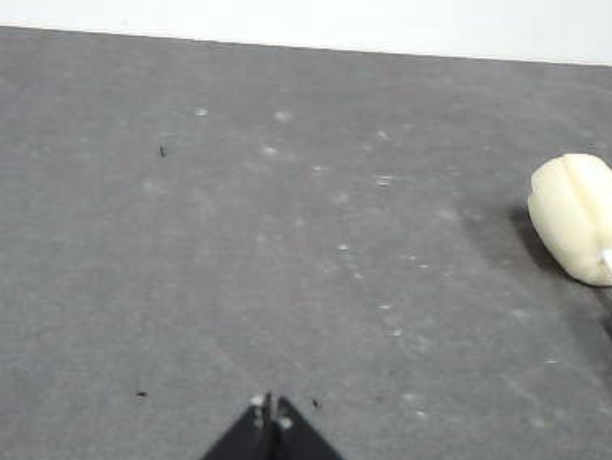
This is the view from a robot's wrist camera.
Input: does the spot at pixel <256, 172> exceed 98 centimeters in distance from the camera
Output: No.
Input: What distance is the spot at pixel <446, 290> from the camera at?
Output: About 38.5 centimeters.
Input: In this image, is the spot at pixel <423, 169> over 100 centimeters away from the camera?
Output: No.
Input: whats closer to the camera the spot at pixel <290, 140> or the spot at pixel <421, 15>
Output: The spot at pixel <290, 140>.
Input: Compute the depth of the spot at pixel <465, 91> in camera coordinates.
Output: About 68.2 centimeters.
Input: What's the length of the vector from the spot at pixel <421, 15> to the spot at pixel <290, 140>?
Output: About 28.5 centimeters.
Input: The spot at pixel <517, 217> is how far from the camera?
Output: About 47.1 centimeters.
